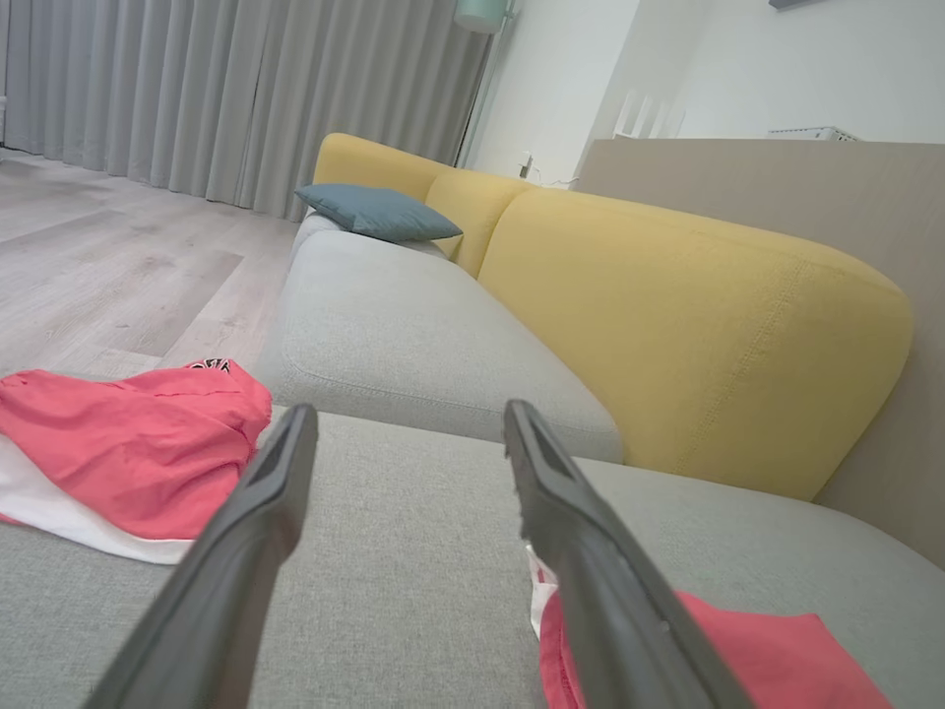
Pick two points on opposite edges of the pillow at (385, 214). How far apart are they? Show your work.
Real span ~ 64.8 cm
Edges: (295, 191), (459, 233)
Apparent span = sqrt((459 - 295)**2 + (233 - 191)**2) = 169 px
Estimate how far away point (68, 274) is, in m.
1.526
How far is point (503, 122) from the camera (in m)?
2.730
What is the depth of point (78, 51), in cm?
294.7
